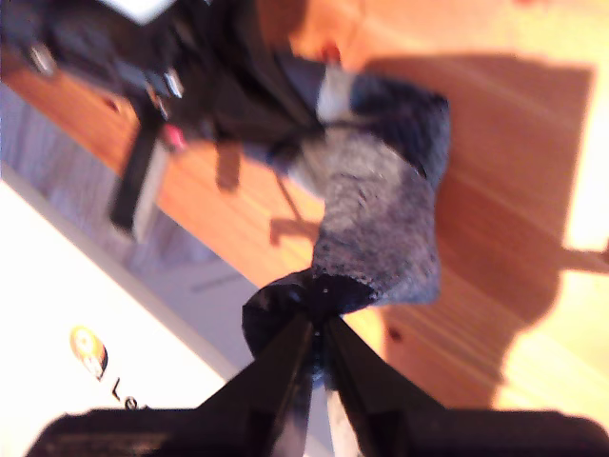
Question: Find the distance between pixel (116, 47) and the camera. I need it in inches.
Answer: 6.5

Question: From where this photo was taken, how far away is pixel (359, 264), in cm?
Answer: 13.7

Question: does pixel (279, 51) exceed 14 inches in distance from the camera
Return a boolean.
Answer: false

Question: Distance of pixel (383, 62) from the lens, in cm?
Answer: 24.1

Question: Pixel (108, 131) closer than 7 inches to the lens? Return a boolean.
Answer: false

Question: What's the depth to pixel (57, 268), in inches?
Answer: 14.8

